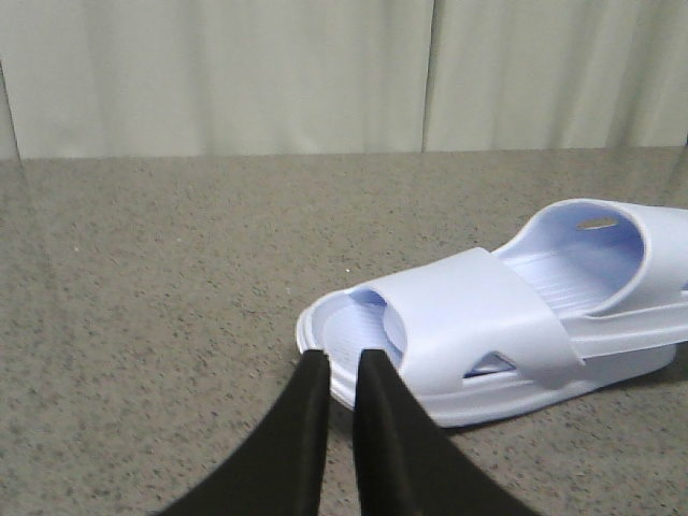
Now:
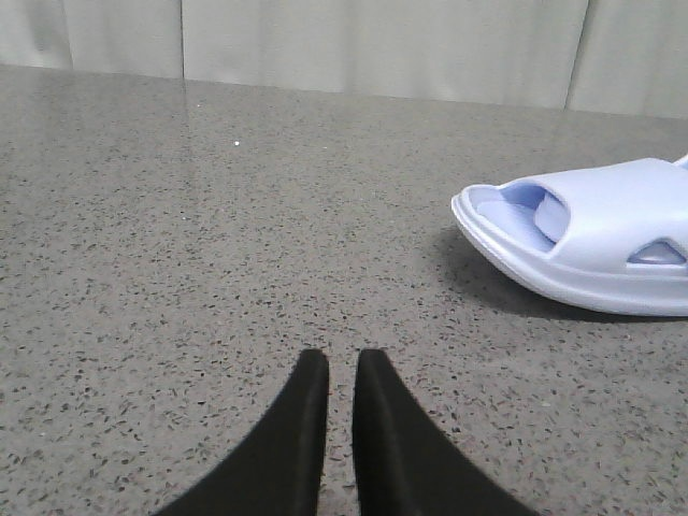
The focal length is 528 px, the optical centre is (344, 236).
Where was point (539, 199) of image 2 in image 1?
[384, 306]
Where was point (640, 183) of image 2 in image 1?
[470, 289]
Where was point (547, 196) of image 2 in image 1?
[390, 308]
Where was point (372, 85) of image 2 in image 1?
[230, 146]
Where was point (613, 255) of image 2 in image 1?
[449, 376]
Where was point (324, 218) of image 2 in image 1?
[173, 347]
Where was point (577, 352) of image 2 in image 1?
hidden
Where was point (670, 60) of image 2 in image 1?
[508, 98]
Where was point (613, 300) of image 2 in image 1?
[455, 418]
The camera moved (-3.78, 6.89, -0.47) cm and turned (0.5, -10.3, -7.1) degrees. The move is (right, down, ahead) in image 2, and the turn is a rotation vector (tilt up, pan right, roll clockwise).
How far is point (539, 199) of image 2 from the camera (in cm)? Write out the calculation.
In image 1: (384, 306)
Lens distortion: small
With the camera's turn undone = (384, 306) rotated by (-0.5, 10.3, 7.1) degrees = (472, 323)
Disparity in y = 323 - 199 = 124 px
Pixels from centre = 323 - 236 = 87 px
Depth = (focal length · move down - pixels from centre · move ahead) / disparity = (528 · 6.89 - 87 · (-0.47)) / 124 = (3637.92 - (-40.89)) / 124 = 3678.81 / 124 = 29.7 cm
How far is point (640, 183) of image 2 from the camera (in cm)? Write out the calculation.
In image 1: (470, 289)
Lens distortion: small
With the camera's turn undone = (470, 289) rotated by (-0.5, 10.3, 7.1) degrees = (567, 319)
Disparity in y = 319 - 183 = 136 px
Pixels from centre = 319 - 236 = 83 px
Depth = (focal length · move down - pixels from centre · move ahead) / disparity = (528 · 6.89 - 83 · (-0.47)) / 136 = (3637.92 - (-39.01)) / 136 = 3676.93 / 136 = 27.0 cm
